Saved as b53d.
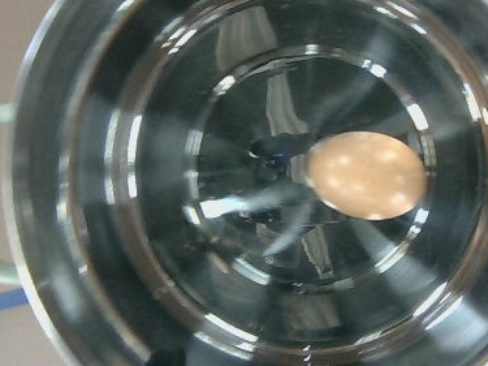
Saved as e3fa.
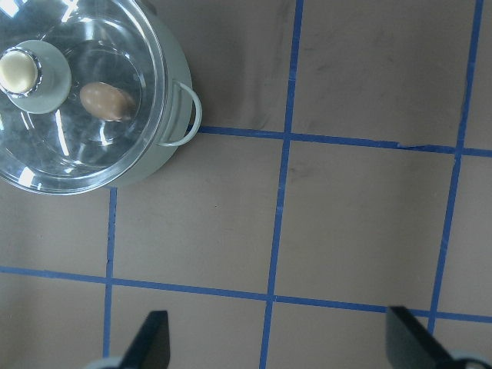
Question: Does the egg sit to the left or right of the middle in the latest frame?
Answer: left

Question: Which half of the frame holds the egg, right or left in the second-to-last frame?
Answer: right

